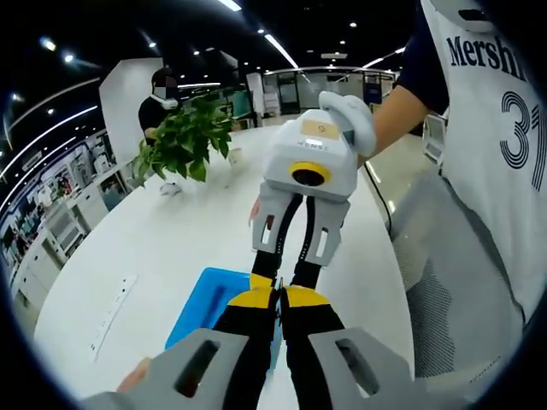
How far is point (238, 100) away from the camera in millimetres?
1521

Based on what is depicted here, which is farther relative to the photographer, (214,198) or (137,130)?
(137,130)

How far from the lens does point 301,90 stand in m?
5.468

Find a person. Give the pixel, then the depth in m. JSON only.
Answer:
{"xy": [158, 95], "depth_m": 0.995}

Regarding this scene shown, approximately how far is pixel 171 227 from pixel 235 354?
0.536m

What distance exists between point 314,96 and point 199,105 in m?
6.350

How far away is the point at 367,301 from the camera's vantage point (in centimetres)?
23.7

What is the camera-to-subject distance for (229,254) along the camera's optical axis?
374mm

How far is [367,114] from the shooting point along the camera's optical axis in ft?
0.377

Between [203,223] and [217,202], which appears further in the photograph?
[217,202]

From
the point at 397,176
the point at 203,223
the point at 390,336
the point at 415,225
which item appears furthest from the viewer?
the point at 397,176

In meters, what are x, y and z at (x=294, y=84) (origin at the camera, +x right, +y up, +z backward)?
(0.644, 4.342, -5.377)

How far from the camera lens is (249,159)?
874 millimetres

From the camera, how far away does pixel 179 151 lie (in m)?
0.489

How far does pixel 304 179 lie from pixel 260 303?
0.086 m

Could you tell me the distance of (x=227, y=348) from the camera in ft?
0.154

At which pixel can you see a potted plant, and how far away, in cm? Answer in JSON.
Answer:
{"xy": [184, 145], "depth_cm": 44.9}

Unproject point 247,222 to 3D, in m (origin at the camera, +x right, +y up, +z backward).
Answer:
(-0.074, -0.043, -0.458)

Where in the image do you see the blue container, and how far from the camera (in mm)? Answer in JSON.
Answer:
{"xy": [206, 299], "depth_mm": 263}

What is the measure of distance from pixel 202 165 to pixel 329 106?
49.5 cm

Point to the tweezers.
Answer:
(279, 301)
